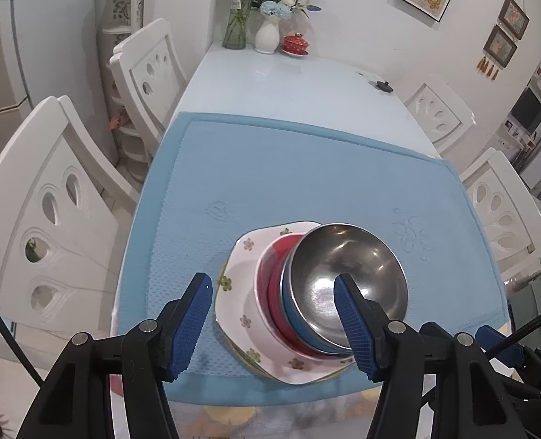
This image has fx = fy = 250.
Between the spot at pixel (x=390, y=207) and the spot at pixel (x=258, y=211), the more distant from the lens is the spot at pixel (x=390, y=207).
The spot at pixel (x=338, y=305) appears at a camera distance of 11.1 centimeters.
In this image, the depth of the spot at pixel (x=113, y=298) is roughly 34.5 centimeters.
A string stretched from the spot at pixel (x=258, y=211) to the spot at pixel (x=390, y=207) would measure 25.4 centimeters.
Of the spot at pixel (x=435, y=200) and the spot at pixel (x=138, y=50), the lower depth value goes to the spot at pixel (x=138, y=50).
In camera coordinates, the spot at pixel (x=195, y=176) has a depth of 37.2 centimeters.
